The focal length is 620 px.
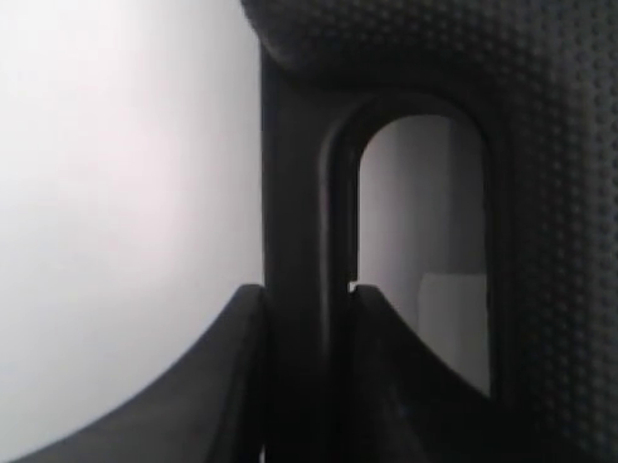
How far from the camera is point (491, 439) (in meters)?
0.065

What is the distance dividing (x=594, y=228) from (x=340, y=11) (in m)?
0.043

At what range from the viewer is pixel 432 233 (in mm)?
143

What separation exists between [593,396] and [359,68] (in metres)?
0.052

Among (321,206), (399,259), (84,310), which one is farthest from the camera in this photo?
(84,310)

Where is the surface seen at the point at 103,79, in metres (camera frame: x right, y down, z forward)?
(-0.056, -0.041, 0.166)

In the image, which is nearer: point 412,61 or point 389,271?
point 412,61

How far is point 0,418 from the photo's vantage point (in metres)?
0.176

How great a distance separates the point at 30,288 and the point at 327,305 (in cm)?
11.1

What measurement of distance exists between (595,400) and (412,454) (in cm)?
3.0

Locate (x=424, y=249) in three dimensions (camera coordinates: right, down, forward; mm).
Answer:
(27, 4, 144)

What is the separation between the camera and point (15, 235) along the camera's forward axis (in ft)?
0.575

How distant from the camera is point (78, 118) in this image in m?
0.169

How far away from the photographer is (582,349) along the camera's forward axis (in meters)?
0.079

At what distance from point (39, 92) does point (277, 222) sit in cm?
11.1

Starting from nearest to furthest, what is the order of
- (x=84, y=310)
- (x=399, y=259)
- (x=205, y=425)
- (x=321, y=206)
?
1. (x=205, y=425)
2. (x=321, y=206)
3. (x=399, y=259)
4. (x=84, y=310)

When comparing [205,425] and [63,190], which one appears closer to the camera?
[205,425]

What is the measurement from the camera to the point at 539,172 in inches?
3.17

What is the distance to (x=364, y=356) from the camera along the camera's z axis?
89mm

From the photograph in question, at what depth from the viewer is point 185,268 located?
159 mm

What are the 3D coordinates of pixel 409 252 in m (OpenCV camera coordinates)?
(0.023, 0.005, 0.144)

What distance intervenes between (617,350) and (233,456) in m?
0.048

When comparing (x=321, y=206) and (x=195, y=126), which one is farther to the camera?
(x=195, y=126)
